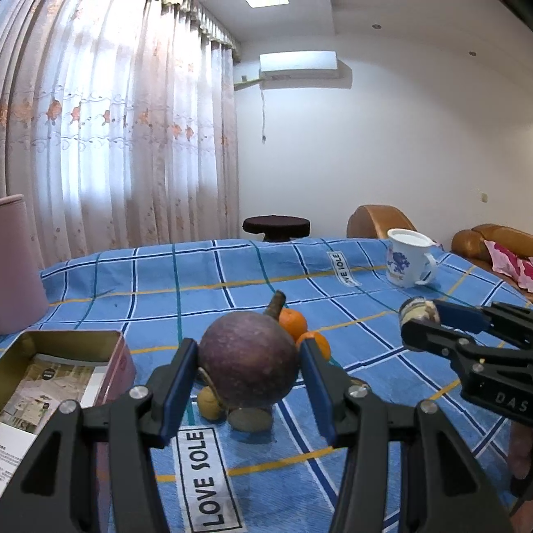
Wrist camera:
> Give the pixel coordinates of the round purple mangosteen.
column 248, row 361
